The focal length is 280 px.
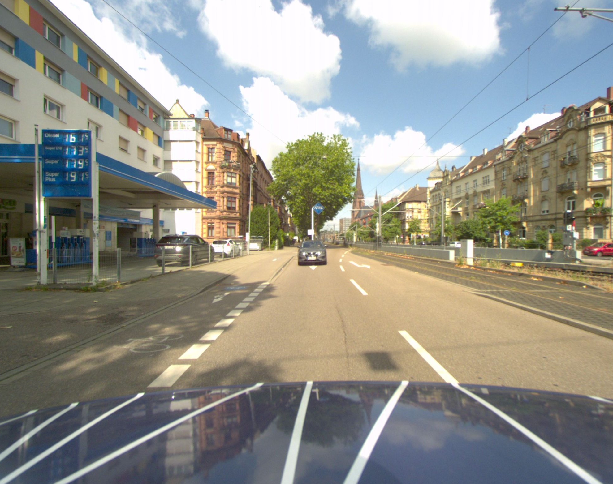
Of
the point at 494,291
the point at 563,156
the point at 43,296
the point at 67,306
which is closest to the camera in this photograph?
the point at 67,306

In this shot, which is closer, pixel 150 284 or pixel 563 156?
pixel 150 284

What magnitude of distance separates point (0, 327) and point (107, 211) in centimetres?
1451

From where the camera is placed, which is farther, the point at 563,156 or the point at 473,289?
the point at 563,156

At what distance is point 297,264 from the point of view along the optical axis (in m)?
19.4

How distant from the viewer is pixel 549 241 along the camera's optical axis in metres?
34.6

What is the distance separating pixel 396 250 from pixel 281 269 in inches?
665

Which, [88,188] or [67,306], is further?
[88,188]

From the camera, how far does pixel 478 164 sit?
58.9m

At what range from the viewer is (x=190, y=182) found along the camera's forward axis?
38.7 metres

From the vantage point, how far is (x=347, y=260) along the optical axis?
68.8 feet

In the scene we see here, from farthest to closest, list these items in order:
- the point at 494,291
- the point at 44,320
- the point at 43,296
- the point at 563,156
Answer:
the point at 563,156 → the point at 494,291 → the point at 43,296 → the point at 44,320

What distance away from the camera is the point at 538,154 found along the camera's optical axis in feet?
143

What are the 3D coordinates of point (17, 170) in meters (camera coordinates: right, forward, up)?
(-11.91, 11.75, 2.92)

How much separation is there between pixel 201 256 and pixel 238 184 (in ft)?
91.8

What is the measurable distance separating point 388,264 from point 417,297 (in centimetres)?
1007

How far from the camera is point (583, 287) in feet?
27.4

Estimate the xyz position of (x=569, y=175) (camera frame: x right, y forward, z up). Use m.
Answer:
(36.43, 38.40, 9.19)

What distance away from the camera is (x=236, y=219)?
40358 mm

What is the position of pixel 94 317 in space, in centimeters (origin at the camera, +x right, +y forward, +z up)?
(-453, 609, -161)

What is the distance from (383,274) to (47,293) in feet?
38.0

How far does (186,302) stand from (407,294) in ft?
20.4

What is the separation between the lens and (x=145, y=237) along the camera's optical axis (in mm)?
21735
